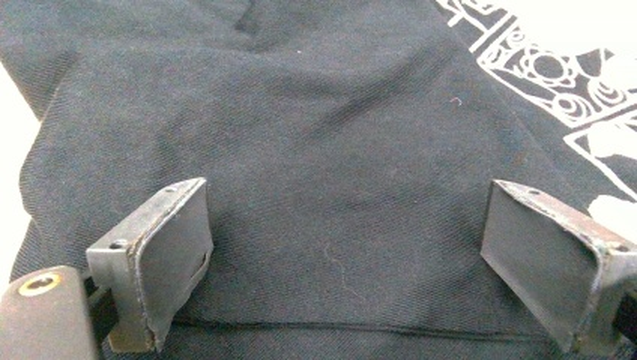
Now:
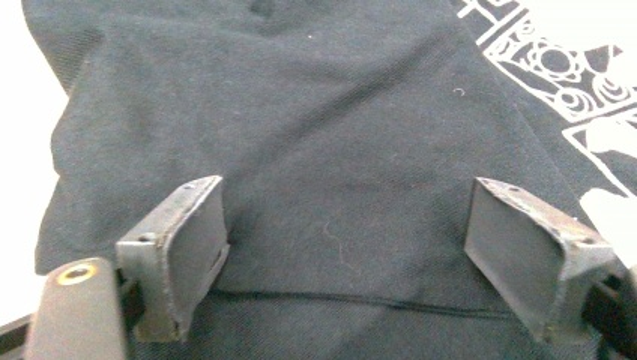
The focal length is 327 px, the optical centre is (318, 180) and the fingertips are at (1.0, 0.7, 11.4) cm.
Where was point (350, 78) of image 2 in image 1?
[344, 93]
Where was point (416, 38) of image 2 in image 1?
[409, 48]
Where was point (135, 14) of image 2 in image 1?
[114, 36]
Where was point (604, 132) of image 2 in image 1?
[605, 137]
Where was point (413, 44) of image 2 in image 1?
[407, 54]
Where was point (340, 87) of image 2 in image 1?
[333, 102]
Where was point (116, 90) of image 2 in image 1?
[91, 114]
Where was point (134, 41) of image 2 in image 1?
[111, 63]
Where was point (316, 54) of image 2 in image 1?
[307, 69]
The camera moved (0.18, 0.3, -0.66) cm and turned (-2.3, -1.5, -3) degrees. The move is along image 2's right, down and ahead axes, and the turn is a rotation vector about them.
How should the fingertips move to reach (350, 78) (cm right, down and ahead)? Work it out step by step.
In image 1: (344, 93)
Lens distortion: small
With the camera's turn undone = (344, 93) rotated by (2.3, 1.5, 3) degrees = (358, 80)
Parallax in x = 358 - 350 = 8 px, too small to triangulate
Estimated depth ≈ 13.0 cm
Right of the camera = (x - centre x) * depth / focal length = (350 - 318) * 13.0 / 327 = 1.3 cm
Down from the camera = (y - centre y) * depth / focal length = (78 - 180) * 13.0 / 327 = -4.1 cm
Offset = (right, down, depth) - fingertips = (1.3, -4.1, 13.0) - (1.0, 0.7, 11.4) = (0.3, -4.8, 1.6) cm
Between the fingers? no
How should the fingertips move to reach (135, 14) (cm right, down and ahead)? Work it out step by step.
In image 1: (114, 36)
Lens distortion: small
With the camera's turn undone = (114, 36) rotated by (2.3, 1.5, 3) degrees = (130, 12)
Parallax in x = 130 - 135 = -5 px, too small to triangulate
Estimated depth ≈ 13.9 cm
Right of the camera = (x - centre x) * depth / focal length = (135 - 318) * 13.9 / 327 = -7.8 cm
Down from the camera = (y - centre y) * depth / focal length = (14 - 180) * 13.9 / 327 = -7.1 cm
Offset = (right, down, depth) - fingertips = (-7.8, -7.1, 13.9) - (1.0, 0.7, 11.4) = (-8.8, -7.8, 2.5) cm
Between the fingers? no
